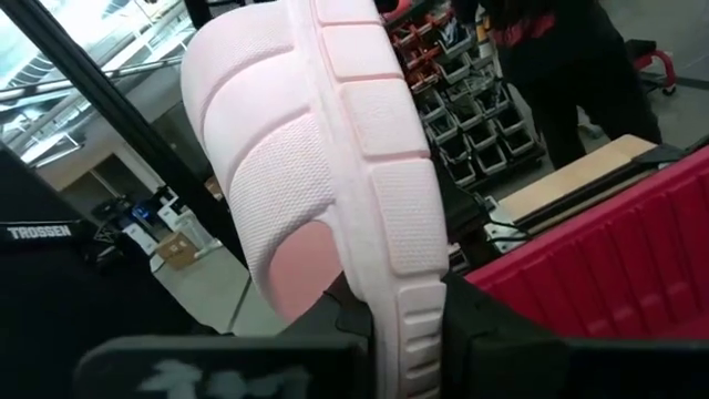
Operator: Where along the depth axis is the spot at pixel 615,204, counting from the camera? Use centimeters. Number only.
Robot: 35.4
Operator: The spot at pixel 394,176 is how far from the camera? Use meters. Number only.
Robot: 0.083
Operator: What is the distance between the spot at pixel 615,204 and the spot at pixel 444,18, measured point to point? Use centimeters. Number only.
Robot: 184.6
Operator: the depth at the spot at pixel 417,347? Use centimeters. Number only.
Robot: 7.8
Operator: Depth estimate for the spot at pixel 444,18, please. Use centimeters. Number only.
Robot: 190.4
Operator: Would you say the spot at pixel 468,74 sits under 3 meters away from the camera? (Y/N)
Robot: Y
